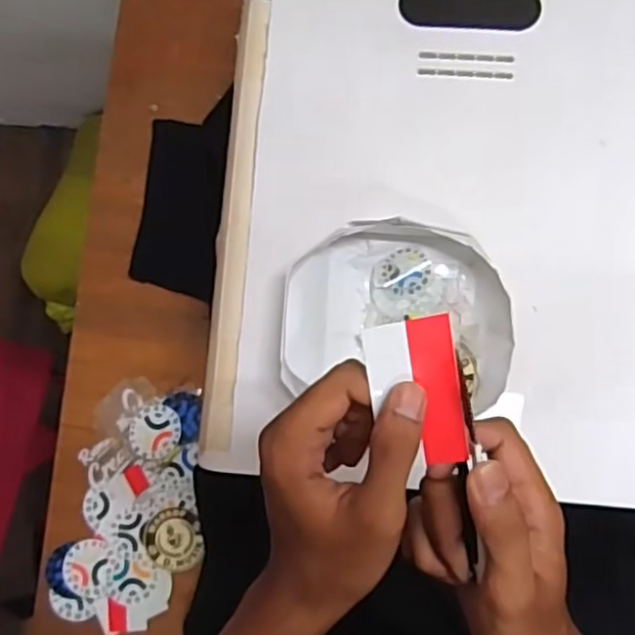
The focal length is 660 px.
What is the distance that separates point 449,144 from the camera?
1.917 ft

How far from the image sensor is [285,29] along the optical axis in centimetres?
61.1

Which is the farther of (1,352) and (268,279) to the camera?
(1,352)

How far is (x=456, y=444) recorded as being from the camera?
305 millimetres

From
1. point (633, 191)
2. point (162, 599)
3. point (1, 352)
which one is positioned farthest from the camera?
point (1, 352)

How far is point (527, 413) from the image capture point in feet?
1.816

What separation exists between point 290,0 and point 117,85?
0.284 m

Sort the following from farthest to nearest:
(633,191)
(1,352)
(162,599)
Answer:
1. (1,352)
2. (162,599)
3. (633,191)

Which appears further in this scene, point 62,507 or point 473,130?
point 62,507

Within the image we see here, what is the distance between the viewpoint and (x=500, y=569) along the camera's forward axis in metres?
0.292

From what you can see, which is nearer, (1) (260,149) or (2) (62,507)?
(1) (260,149)

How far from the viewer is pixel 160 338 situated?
753 millimetres

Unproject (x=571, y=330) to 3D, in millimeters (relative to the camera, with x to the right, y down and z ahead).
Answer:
(211, 12, 544)

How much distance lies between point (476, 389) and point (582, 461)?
115mm

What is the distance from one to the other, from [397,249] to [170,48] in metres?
0.429

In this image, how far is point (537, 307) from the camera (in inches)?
21.60

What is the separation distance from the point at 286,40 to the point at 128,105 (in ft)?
0.874

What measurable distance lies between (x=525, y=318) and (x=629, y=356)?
89 millimetres

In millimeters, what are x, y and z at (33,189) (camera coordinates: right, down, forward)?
(-722, -324, 1742)

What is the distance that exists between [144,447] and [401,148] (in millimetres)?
412

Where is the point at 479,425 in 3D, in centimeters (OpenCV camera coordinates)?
(8.1, 5.4, 32.7)

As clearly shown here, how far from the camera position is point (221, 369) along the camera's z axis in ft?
1.878

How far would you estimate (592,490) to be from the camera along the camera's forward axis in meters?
0.542
